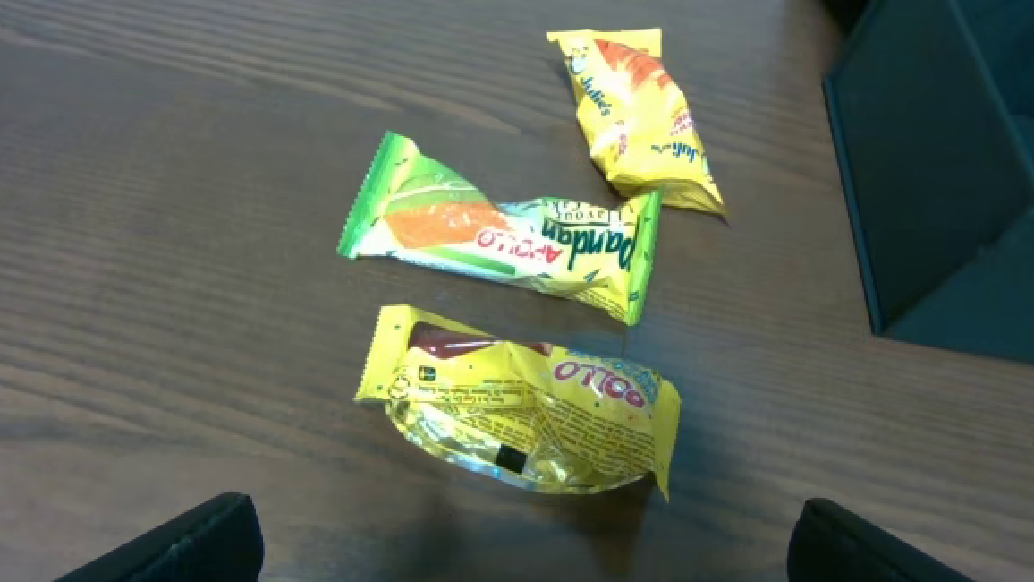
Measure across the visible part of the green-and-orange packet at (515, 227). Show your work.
Real span ≈ 12.0 cm
Opposite edges: (359, 190), (651, 260)
Span in the image = sqrt((651 - 359)^2 + (260 - 190)^2) = 300 px
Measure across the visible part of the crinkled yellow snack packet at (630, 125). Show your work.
Real span ≈ 4.8 cm
Opposite edges: (587, 141), (688, 104)
Span in the image = sqrt((688 - 587)^2 + (141 - 104)^2) = 108 px
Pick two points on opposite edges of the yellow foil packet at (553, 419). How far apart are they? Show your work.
Real span ≈ 10.3 cm
Opposite edges: (364, 372), (673, 449)
Span in the image = sqrt((673 - 364)^2 + (449 - 372)^2) = 318 px
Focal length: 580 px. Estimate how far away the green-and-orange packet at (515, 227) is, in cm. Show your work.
Distance = focal length * real span / span in the image = 580 * 12.0 / 300 = 23.2 cm
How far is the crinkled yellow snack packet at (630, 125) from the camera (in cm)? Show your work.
Distance = focal length * real span / span in the image = 580 * 4.8 / 108 = 25.8 cm
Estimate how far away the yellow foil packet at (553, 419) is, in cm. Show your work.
Distance = focal length * real span / span in the image = 580 * 10.3 / 318 = 18.8 cm
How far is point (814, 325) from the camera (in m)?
0.244
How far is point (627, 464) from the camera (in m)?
0.181
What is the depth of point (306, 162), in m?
0.265
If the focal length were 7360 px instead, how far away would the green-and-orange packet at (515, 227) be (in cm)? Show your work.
Distance = focal length * real span / span in the image = 7360 * 12.0 / 300 = 294.4 cm
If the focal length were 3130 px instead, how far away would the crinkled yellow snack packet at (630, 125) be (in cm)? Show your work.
Distance = focal length * real span / span in the image = 3130 * 4.8 / 108 = 139.1 cm
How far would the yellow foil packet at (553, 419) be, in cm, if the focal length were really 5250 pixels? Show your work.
Distance = focal length * real span / span in the image = 5250 * 10.3 / 318 = 170.0 cm
